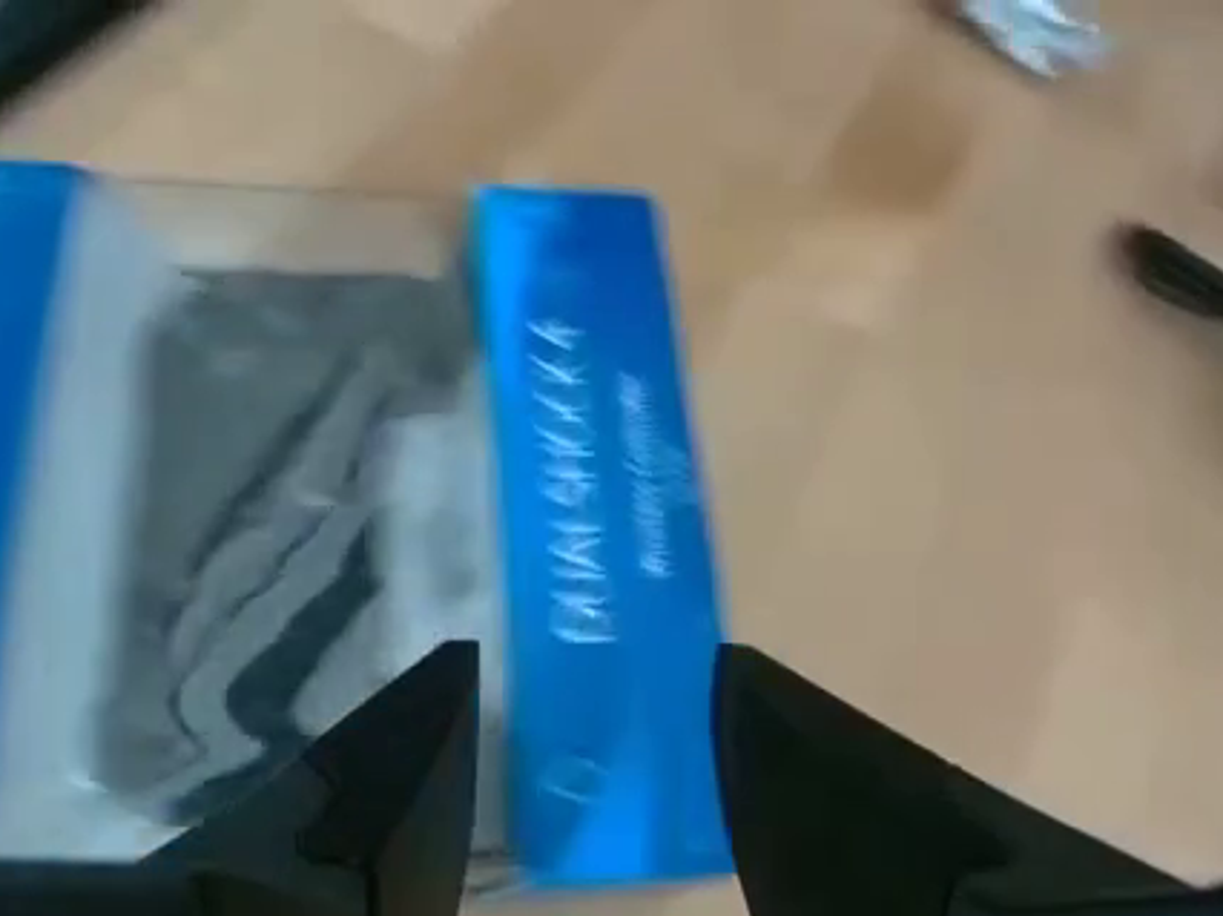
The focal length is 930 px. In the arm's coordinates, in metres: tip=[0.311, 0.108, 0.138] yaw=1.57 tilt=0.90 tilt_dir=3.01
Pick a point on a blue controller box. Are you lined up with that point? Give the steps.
Blue controller box: pixel (268, 446)
Where the gripper would land, going straight down: (496, 838)
Offset right in the picture ≈ -0.054 m
Offset up in the picture ≈ 0.090 m
Picture right, in the arm's axes = (cos(yaw), sin(yaw)) = (cos(1.57), sin(1.57)) = (0.001, 1.000)
Picture up, in the arm's axes = (-sin(yaw), cos(yaw)) = (-1.000, 0.001)
Move = offset right · picture right + offset up · picture up = -0.054 · (0.001, 1.000) + 0.090 · (-1.000, 0.001) = (-0.090, -0.054) m
Goal = tip + move = (0.311, 0.108) + (-0.090, -0.054) = (0.221, 0.054) m
Length of the move = √((-0.090)² + (-0.054)²) = 0.105 m
Lined up (within 0.02 m)? 0.105 ≥ 0.02, so no
